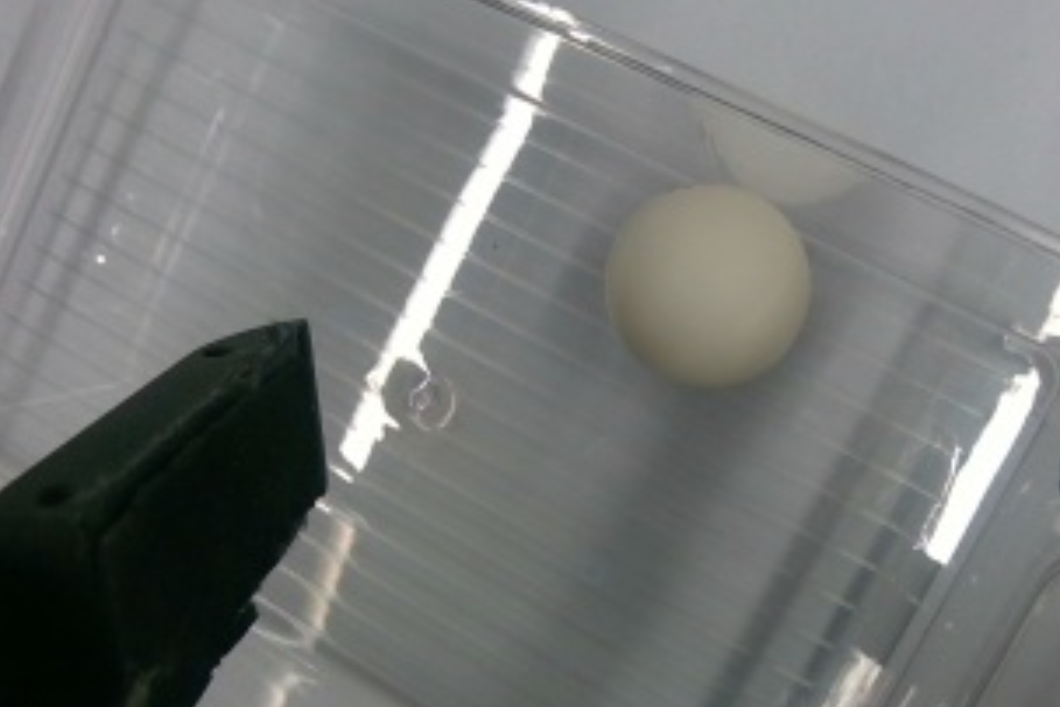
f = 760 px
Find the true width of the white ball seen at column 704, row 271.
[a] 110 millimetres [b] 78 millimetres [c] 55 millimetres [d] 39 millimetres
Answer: [d] 39 millimetres
